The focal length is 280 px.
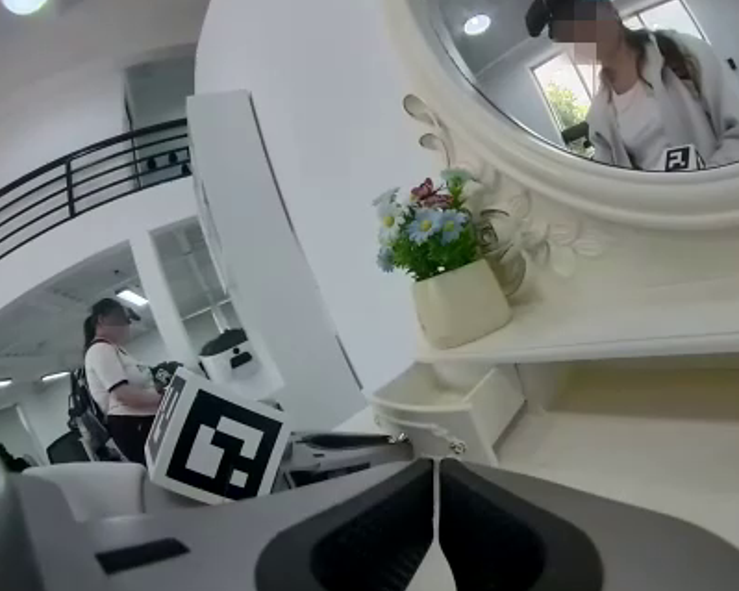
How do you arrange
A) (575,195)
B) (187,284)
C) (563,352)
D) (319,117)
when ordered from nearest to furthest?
(563,352), (575,195), (319,117), (187,284)

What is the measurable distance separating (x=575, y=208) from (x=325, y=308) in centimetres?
92.6

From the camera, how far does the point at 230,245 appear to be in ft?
3.138

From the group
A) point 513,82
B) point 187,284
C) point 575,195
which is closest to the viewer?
point 575,195

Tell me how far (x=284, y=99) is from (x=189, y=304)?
313.8 cm

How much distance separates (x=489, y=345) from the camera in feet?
0.796

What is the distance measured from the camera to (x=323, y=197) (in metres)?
0.759

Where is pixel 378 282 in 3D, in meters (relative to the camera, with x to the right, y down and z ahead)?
(0.021, -0.031, 0.666)

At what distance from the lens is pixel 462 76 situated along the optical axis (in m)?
0.282

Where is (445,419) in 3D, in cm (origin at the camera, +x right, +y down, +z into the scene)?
(5.6, 9.6, 19.7)

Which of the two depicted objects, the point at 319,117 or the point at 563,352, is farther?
the point at 319,117

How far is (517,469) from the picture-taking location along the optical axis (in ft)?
0.590

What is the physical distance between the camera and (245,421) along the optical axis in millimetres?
148

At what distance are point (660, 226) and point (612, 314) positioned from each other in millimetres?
92

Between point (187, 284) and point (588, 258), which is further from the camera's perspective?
point (187, 284)

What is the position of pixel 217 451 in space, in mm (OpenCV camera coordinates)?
(-87, 81, 137)

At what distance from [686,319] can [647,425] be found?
0.308 feet

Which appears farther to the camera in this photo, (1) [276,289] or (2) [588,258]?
(1) [276,289]

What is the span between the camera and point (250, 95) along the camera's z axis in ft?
3.415

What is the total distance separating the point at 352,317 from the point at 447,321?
0.623 metres

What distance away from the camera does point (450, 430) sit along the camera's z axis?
19.6cm

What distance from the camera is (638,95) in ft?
0.498

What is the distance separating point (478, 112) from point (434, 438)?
339 millimetres
